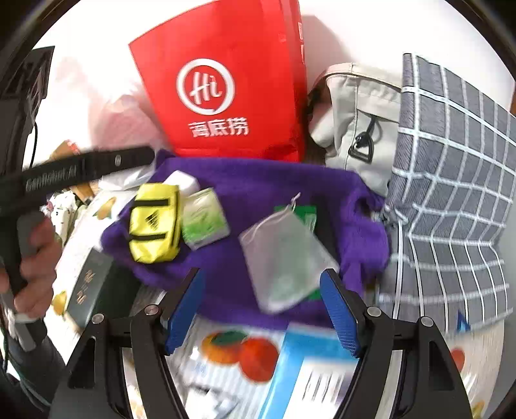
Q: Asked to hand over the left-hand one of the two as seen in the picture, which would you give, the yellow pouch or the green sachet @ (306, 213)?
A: The yellow pouch.
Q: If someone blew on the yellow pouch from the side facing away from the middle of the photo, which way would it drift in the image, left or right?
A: Right.
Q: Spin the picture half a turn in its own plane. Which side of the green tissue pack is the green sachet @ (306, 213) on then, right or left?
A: Left.
